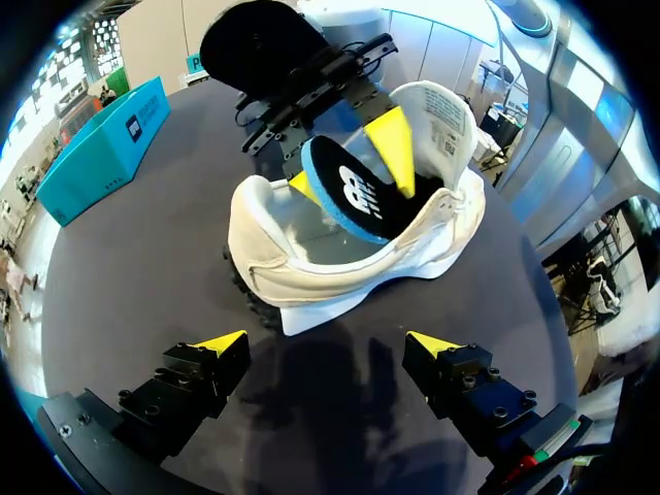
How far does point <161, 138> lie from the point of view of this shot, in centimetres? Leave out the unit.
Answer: 34.1
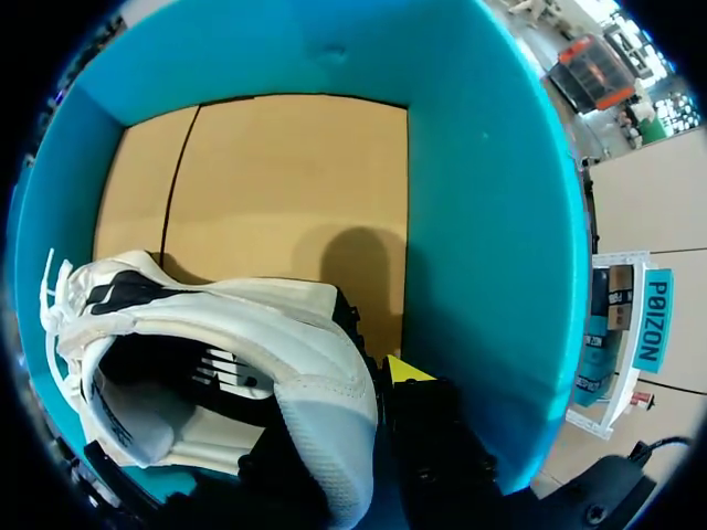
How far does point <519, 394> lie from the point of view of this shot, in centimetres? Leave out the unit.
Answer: 5.6
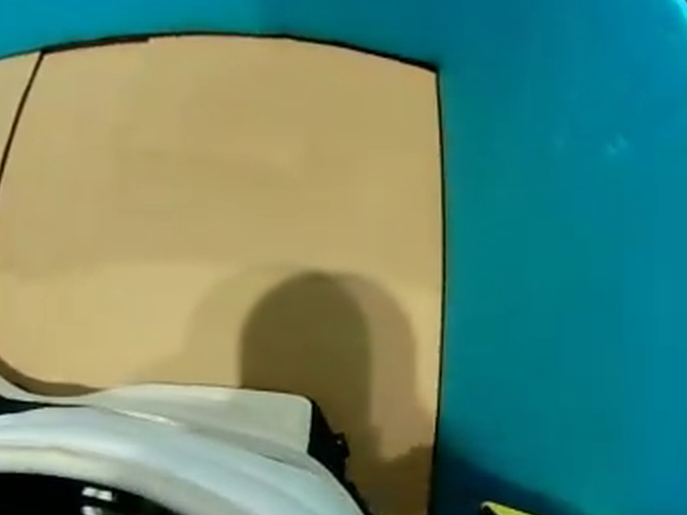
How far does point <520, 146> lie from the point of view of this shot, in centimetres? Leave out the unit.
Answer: 12.8
